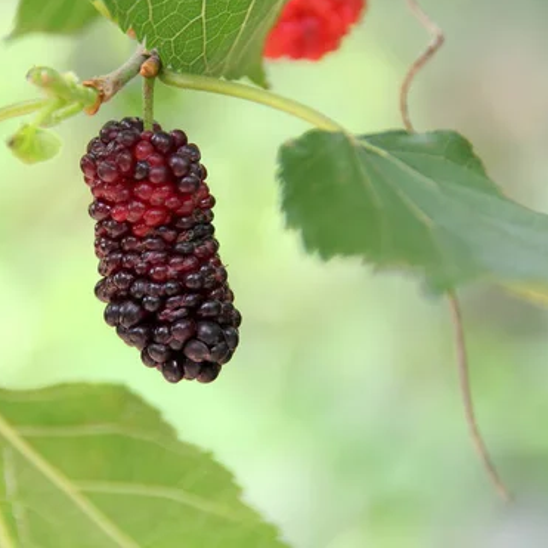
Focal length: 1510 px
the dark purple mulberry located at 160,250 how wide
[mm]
11 mm.

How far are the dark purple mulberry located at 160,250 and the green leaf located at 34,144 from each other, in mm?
16 mm.

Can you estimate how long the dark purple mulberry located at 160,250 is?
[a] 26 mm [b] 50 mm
a

